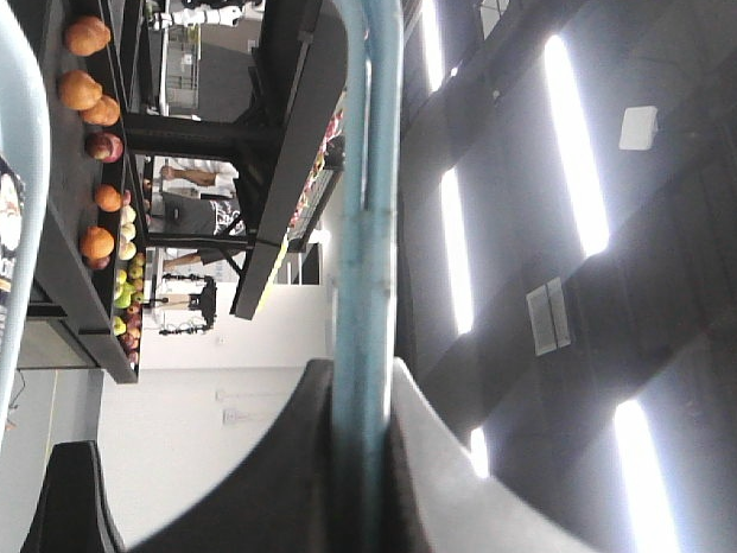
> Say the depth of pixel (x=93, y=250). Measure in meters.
1.652
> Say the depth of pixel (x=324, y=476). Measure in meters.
0.081
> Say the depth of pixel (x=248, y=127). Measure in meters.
2.173
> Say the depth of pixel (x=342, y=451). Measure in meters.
0.100
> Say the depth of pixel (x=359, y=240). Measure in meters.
0.093
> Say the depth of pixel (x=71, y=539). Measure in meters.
0.341
